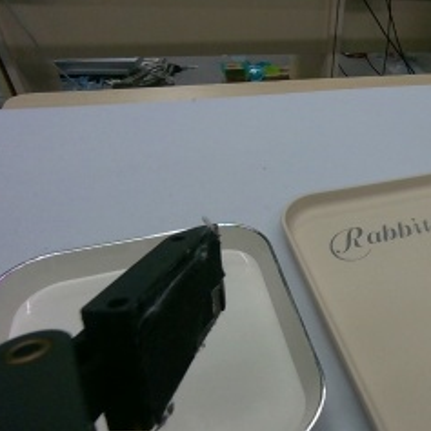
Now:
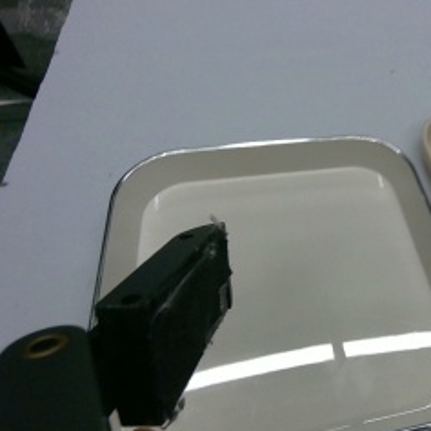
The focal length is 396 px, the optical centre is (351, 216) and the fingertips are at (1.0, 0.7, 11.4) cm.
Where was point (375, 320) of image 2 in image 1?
[235, 381]
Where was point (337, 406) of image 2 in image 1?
out of view
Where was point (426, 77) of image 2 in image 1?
[290, 170]
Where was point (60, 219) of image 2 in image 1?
out of view
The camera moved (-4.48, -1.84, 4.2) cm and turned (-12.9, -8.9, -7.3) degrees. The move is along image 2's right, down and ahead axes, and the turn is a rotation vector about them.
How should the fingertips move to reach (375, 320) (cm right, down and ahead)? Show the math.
Same point in image 1: (235, 381)
Lens distortion: small
With the camera's turn undone = (235, 381) rotated by (12.9, 8.9, 7.3) degrees = (292, 270)
Parallax in x = 292 - 375 = -83 px
Pixels from centre = 292 - 351 = -59 px
Depth = (focal length · move right - pixels from centre · move ahead) / parallax = (396 · (-4.48) - (-59) · 4.2) / (-83) = (-1774.08 - (-247.8)) / (-83) = -1526.28 / (-83) = 18.4 cm
Right of the camera = (x - centre x) · depth / focal length = (375 - 351) · 18.4 / 396 = 1.1 cm
Down from the camera = (y - centre y) · depth / focal length = (320 - 216) · 18.4 / 396 = 4.8 cm
Offset = (right, down, depth) - fingertips = (1.1, 4.8, 18.4) - (1.0, 0.7, 11.4) = (0.1, 4.1, 7.0) cm
Between the fingers? no
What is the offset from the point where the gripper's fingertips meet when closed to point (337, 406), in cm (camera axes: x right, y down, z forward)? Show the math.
Same point in image 1: out of view, so can't triangulate
Estimated depth ≈ 15.8 cm
Right of the camera = (x - centre x) · depth / focal length = (337 - 351) · 15.8 / 396 = -0.6 cm
Down from the camera = (y - centre y) · depth / focal length = (406 - 216) · 15.8 / 396 = 7.6 cm
Offset = (right, down, depth) - fingertips = (-0.6, 7.6, 15.8) - (1.0, 0.7, 11.4) = (-1.6, 6.9, 4.4) cm
Between the fingers? no
